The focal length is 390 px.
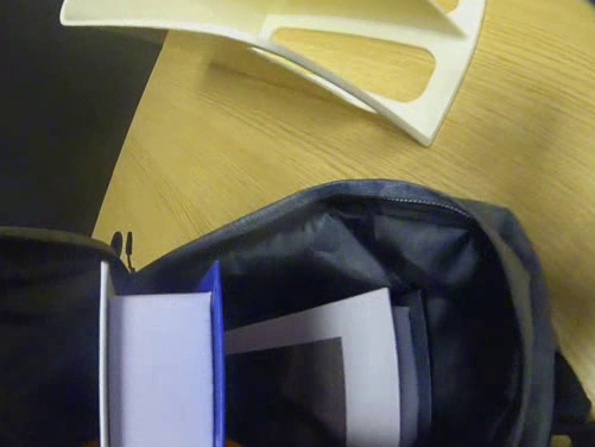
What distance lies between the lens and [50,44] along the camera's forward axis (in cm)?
40.2

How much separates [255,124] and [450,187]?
0.633 feet

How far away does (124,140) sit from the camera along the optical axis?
0.579 metres

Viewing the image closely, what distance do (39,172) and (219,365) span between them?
561 mm

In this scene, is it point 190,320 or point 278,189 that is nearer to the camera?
point 190,320

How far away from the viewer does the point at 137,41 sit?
49.3cm

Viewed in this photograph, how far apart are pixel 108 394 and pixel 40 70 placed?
1.747 feet

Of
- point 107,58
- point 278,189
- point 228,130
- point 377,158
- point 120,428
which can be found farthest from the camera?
point 107,58

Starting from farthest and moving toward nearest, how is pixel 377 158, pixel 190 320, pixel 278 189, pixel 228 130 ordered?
pixel 228 130 > pixel 278 189 > pixel 377 158 > pixel 190 320

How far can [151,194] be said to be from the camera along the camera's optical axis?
465 millimetres

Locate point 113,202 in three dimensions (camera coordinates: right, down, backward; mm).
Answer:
(-294, -45, -569)

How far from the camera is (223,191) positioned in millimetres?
350

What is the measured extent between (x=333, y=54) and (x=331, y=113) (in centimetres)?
5.8

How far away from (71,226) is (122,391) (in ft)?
2.009

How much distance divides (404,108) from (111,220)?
504 mm

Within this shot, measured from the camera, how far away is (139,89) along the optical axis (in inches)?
21.54

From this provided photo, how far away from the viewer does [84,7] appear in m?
0.224

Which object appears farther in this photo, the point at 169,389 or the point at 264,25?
the point at 264,25

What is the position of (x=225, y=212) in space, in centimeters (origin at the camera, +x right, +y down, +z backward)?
(-6.5, -1.2, -34.3)

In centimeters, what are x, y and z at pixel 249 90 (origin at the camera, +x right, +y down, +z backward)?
(-3.4, -14.4, -34.8)

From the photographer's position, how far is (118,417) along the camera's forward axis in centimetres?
8.9

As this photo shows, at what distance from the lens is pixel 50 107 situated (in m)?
0.455

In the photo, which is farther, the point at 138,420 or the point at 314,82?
the point at 314,82
